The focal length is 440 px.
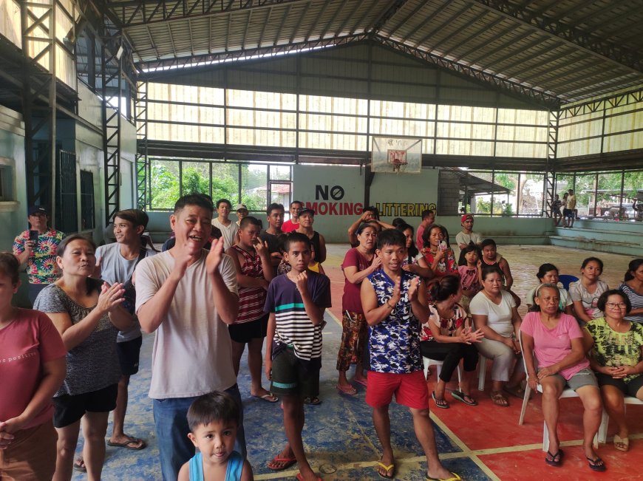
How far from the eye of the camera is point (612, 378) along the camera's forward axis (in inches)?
125

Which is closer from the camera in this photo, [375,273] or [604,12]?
[375,273]

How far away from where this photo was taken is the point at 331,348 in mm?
5051

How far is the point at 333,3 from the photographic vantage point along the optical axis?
45.5 ft

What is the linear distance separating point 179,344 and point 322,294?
1047 mm

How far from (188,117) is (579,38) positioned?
13.4 metres

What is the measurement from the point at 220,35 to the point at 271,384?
559 inches

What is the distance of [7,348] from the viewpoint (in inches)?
66.9

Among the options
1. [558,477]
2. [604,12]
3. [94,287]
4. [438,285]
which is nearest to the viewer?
[94,287]

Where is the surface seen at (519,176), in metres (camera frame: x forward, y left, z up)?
(19.94, -8.89, 2.86)

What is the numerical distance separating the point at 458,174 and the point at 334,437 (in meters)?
16.9

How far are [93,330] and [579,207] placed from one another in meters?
29.5

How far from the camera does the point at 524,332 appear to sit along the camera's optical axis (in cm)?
333

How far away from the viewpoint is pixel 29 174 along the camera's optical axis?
711 centimetres

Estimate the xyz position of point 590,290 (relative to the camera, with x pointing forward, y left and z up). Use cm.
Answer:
(438, -266, -50)

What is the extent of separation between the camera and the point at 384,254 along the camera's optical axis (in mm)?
2686

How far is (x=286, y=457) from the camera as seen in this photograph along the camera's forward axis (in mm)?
2801

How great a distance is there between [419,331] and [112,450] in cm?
217

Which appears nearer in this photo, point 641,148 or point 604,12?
point 604,12

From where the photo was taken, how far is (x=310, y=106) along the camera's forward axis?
57.0 ft

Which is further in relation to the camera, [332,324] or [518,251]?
[518,251]

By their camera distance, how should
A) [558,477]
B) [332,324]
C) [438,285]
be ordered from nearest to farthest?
[558,477] → [438,285] → [332,324]

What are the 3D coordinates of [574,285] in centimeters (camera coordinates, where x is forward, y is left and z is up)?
(450, -257, -46)
